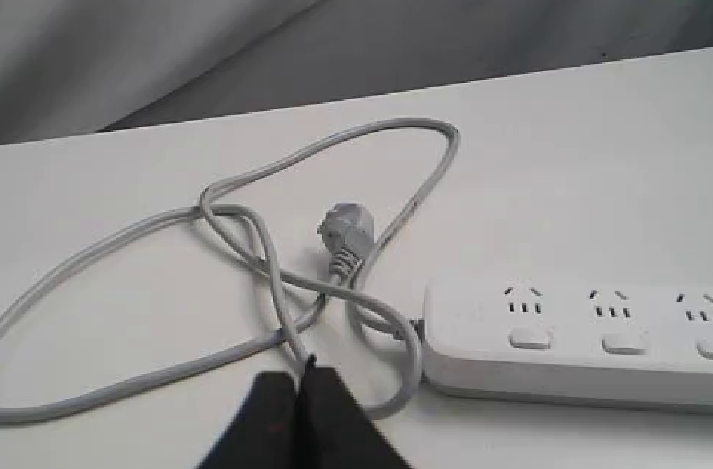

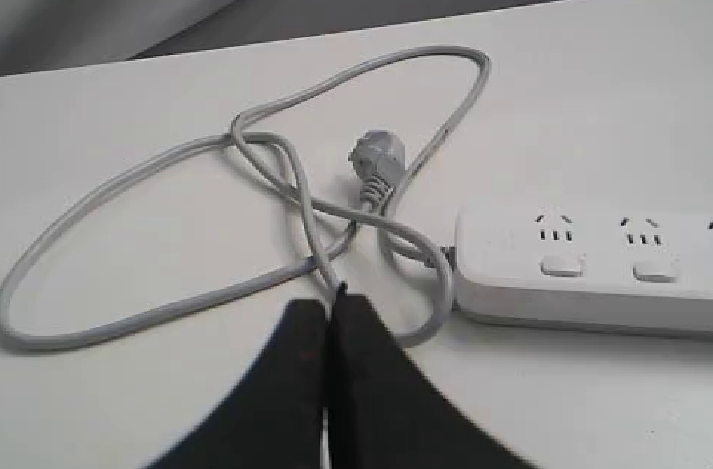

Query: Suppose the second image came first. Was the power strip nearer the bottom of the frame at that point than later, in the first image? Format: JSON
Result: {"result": "no"}
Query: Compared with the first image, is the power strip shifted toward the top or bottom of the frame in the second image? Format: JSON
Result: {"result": "top"}
